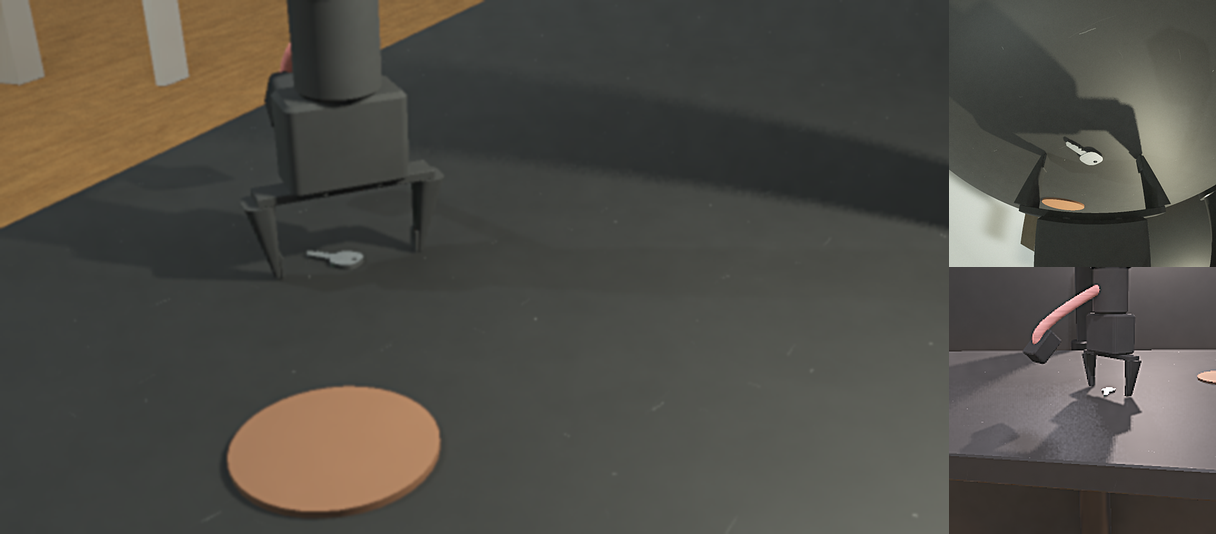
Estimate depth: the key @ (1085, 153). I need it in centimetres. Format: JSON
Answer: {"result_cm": 11.2}
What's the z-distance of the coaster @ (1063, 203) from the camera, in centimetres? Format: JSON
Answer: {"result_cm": 24.4}
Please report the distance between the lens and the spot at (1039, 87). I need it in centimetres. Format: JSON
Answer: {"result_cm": 7.4}
